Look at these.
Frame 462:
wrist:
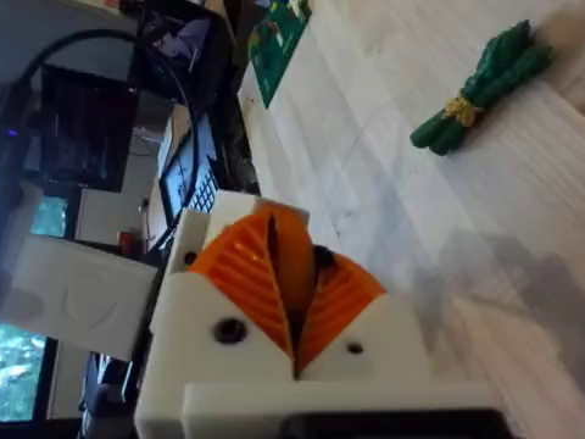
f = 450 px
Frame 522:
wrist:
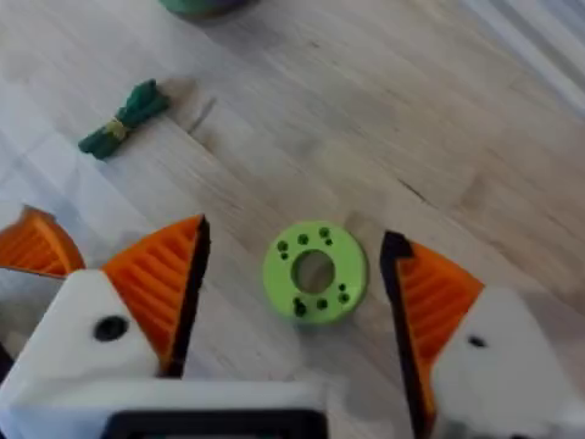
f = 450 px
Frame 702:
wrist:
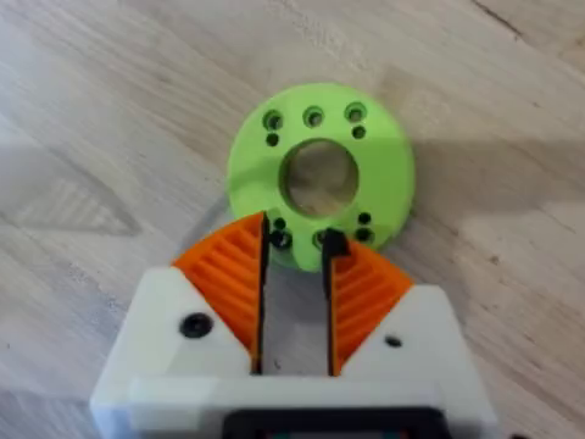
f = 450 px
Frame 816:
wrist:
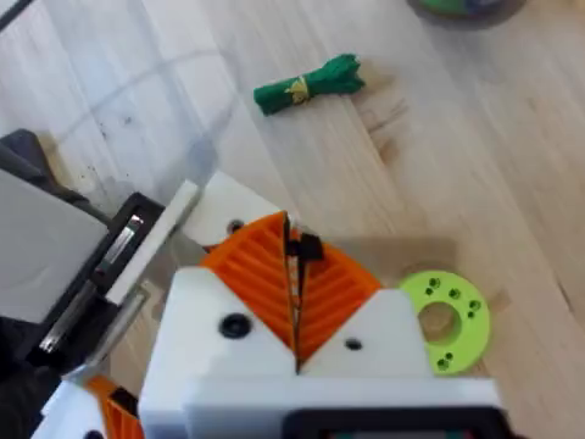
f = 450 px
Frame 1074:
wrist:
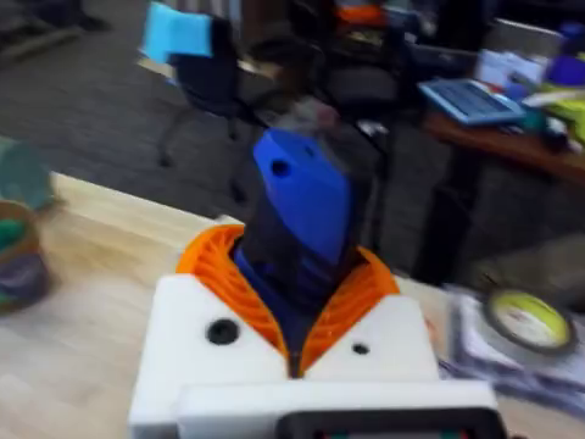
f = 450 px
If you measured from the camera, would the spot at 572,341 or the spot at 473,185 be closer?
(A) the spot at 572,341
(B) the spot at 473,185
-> A
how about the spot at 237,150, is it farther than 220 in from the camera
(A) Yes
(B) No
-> B
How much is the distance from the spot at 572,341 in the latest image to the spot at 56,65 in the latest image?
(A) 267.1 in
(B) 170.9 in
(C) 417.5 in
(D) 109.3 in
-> B
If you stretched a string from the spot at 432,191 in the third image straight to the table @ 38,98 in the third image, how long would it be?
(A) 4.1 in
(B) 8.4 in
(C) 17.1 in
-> B
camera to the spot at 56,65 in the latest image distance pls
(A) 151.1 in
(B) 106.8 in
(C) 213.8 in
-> A
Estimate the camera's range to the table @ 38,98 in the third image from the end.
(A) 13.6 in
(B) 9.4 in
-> B
